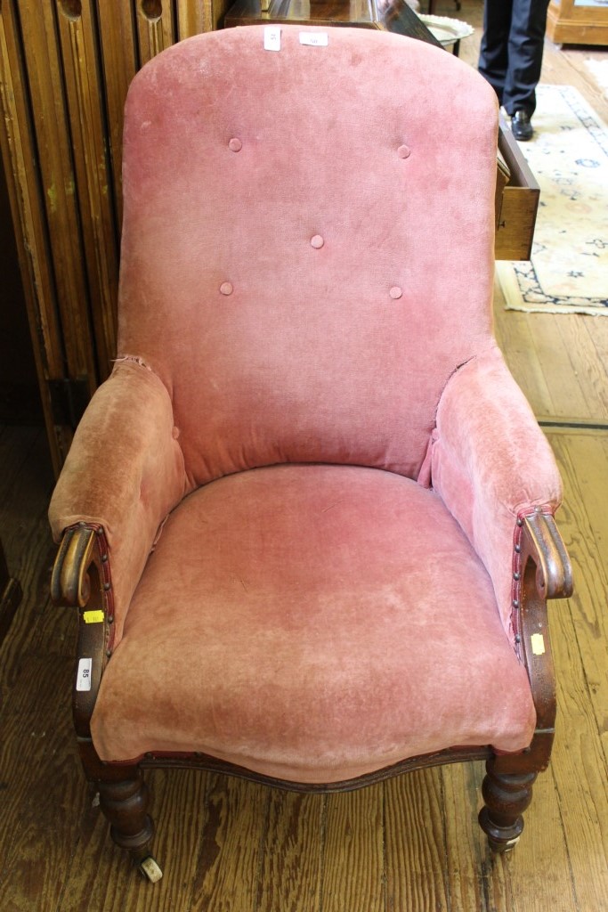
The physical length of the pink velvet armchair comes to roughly 1.03 m.
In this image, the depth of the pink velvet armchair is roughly 1.98 m.
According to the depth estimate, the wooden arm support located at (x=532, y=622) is 1.67 m from the camera.
